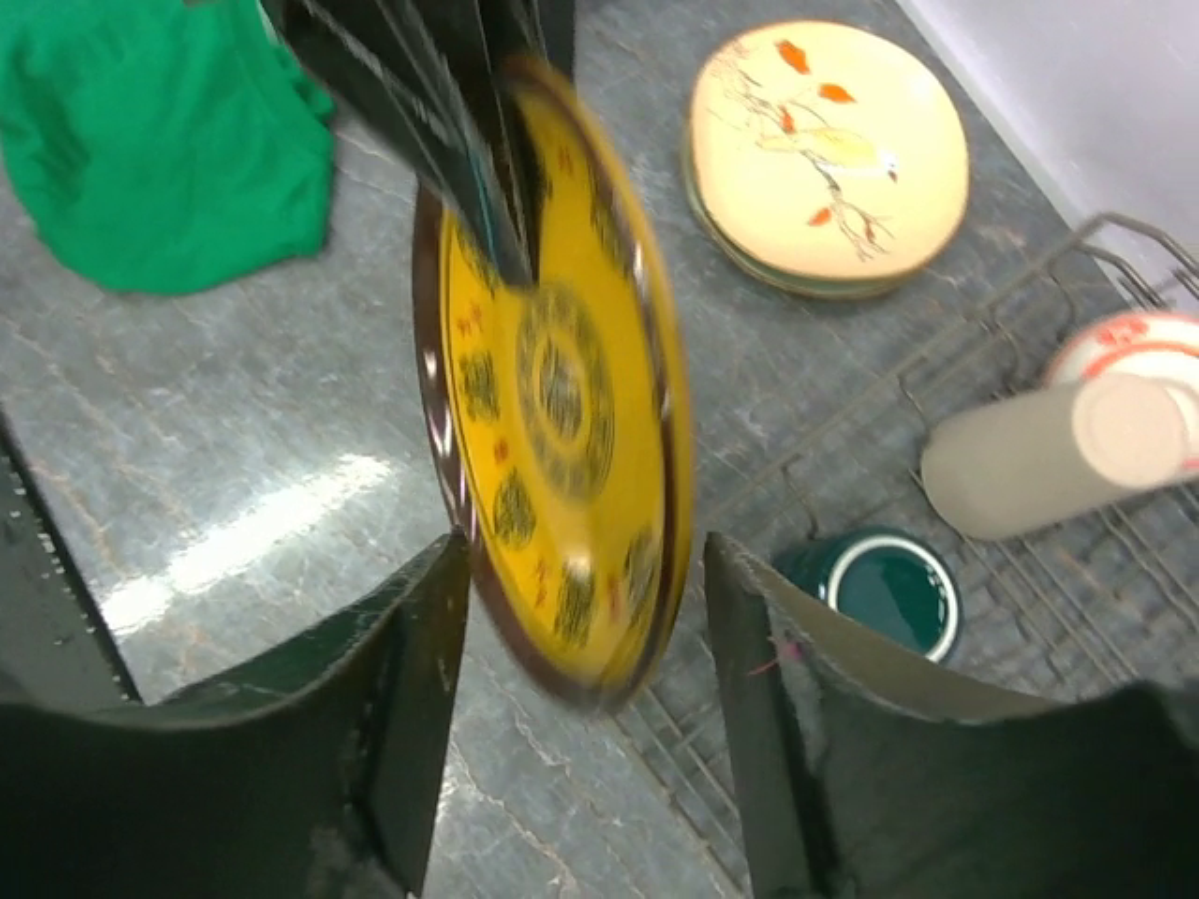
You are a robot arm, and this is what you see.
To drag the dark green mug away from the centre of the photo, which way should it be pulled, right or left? Right
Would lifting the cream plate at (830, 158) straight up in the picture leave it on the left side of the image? No
